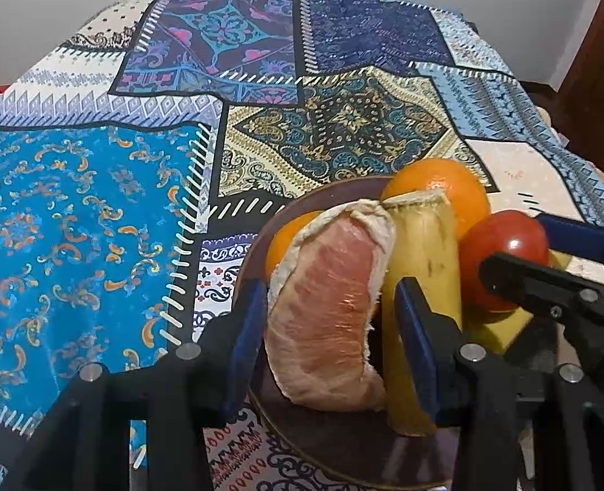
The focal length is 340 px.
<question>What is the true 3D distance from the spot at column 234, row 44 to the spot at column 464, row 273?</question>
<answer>353 mm</answer>
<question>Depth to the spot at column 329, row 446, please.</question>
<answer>140 mm</answer>
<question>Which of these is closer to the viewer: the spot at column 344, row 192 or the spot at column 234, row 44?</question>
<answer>The spot at column 344, row 192</answer>
